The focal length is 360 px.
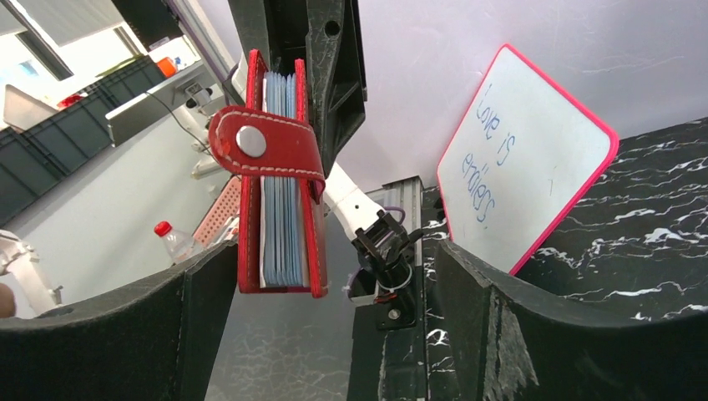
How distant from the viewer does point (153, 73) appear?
2.730 meters

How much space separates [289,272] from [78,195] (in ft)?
8.576

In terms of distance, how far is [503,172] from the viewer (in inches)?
21.09

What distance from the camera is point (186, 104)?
0.952m

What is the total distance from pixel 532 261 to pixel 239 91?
1.755ft

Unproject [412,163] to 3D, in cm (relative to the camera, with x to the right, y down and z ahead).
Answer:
(13.8, -9.7, 86.3)

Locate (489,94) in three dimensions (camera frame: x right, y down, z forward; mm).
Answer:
(249, -201, 664)

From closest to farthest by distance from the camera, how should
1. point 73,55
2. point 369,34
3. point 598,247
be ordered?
point 598,247
point 369,34
point 73,55

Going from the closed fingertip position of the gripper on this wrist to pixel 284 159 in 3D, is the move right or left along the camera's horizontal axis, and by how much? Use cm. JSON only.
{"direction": "left", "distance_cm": 1.8}

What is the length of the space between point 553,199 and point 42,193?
2.557 metres

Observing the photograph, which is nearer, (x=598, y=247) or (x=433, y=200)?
(x=598, y=247)

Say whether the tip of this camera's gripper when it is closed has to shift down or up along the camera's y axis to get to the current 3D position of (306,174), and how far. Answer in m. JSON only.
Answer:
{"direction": "up", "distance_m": 0.029}

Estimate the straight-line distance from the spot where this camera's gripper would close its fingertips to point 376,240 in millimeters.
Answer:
419

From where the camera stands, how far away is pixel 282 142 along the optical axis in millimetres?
133

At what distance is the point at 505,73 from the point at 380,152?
0.321 meters

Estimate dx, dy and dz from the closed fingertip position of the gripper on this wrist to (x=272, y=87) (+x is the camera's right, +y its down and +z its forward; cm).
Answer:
(-2.8, -6.9, 0.8)

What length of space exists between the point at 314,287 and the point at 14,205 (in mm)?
2517

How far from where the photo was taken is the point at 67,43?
2.484 m

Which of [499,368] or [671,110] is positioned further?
[671,110]

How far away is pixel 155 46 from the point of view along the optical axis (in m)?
0.803

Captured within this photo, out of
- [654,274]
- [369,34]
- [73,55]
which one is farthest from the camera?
[73,55]

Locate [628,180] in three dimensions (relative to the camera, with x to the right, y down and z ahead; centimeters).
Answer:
(47.6, -4.2, 62.3)

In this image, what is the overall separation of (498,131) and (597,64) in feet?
0.897

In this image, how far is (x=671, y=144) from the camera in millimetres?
644

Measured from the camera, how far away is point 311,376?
0.582 metres

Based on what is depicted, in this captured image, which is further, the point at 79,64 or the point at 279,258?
the point at 79,64

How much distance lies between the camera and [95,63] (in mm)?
2598
